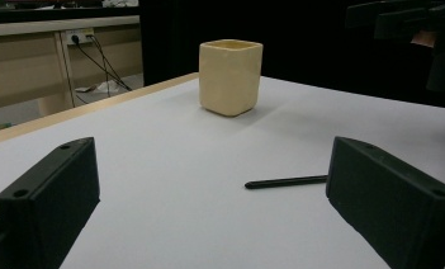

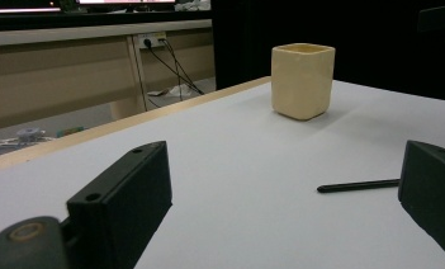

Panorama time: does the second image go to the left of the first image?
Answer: yes
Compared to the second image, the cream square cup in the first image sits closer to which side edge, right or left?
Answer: left
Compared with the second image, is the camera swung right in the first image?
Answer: yes
